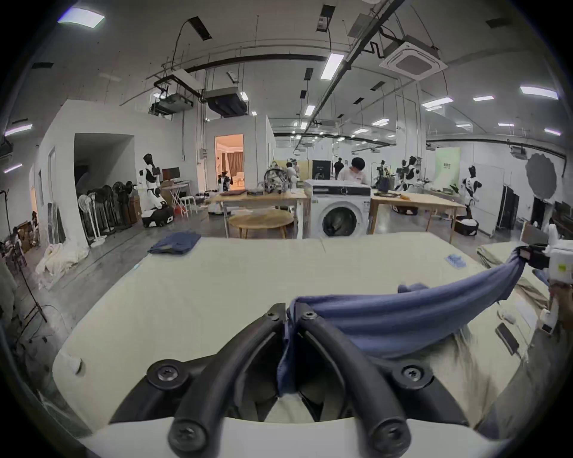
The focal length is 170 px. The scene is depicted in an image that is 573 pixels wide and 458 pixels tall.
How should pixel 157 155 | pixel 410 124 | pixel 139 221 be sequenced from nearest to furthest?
pixel 139 221 → pixel 157 155 → pixel 410 124

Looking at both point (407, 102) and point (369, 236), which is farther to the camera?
point (407, 102)

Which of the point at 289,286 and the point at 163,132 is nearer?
the point at 289,286

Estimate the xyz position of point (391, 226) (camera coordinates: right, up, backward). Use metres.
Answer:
(2.231, 0.068, -3.170)

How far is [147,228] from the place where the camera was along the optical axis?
9.511ft

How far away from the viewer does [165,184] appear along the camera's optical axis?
3998 millimetres

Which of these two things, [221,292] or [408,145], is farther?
[408,145]

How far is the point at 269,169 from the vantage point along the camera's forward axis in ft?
5.78

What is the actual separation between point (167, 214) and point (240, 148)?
4.24m

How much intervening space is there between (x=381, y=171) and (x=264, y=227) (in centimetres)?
622.7

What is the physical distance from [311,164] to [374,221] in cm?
663.1

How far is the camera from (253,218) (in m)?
1.95

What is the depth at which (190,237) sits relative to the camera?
0.94m

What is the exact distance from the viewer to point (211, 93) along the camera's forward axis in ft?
12.34

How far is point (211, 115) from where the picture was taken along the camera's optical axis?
5.39 meters

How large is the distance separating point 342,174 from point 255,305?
8.859ft

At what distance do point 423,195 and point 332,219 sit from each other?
5.833 feet

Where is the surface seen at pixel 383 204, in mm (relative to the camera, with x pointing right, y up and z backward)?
(992, 259, -1552)

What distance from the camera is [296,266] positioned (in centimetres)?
75.4

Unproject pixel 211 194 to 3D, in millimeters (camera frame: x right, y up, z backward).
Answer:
(-1676, 767, -3491)

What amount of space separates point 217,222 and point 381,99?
25.215ft

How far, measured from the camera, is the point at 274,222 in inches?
71.45

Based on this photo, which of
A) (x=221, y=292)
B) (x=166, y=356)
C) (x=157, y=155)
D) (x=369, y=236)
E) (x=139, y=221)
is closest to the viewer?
(x=166, y=356)
